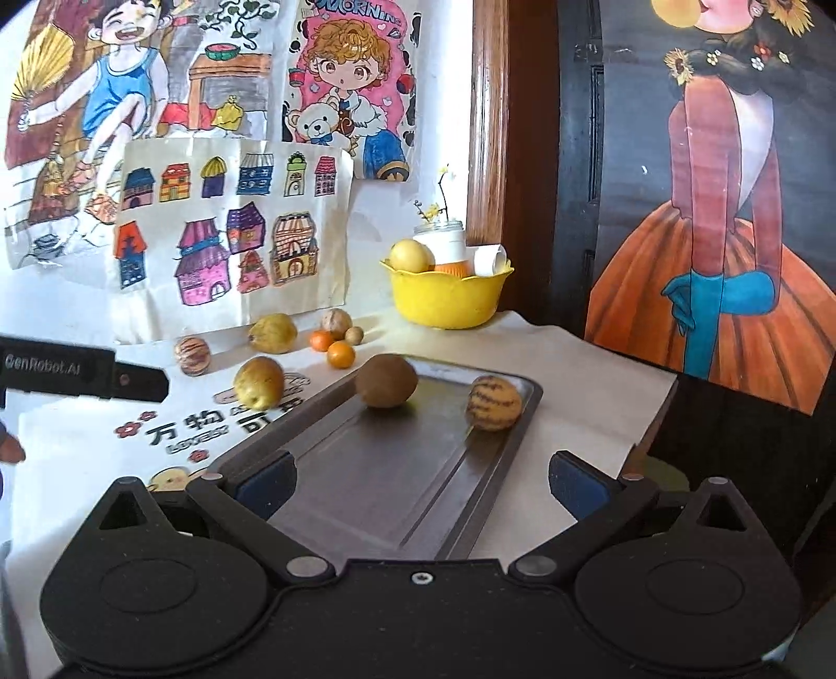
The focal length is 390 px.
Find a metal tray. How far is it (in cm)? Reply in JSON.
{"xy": [405, 482], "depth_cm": 29.5}
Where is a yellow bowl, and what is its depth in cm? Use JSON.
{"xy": [431, 298], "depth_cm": 57.1}
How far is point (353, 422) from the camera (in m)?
0.37
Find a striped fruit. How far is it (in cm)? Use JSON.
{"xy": [495, 404], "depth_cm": 33.6}
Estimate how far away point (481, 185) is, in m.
0.66
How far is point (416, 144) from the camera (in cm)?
64.5
